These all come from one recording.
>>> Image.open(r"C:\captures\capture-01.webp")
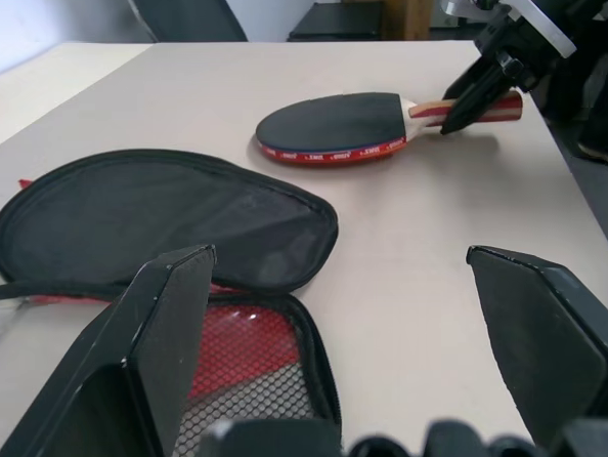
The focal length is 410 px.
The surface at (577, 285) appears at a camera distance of 71 millimeters.
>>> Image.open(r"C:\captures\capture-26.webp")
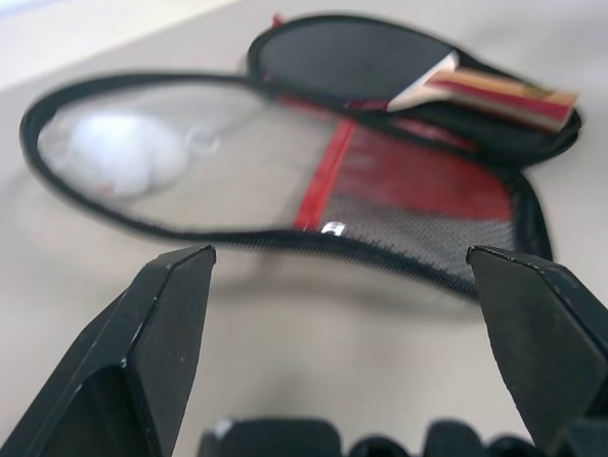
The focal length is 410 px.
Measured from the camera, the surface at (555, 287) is 70 millimeters away.
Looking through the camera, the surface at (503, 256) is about 89 millimeters away.
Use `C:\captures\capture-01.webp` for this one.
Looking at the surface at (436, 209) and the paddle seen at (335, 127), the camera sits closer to the surface at (436, 209).
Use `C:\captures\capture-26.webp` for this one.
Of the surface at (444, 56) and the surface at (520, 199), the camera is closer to the surface at (520, 199).
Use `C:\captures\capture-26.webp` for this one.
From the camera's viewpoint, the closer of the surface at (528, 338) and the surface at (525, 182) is the surface at (528, 338).
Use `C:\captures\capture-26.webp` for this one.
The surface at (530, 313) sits 76 millimeters from the camera.
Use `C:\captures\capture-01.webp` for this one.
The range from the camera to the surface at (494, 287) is 91 millimeters.
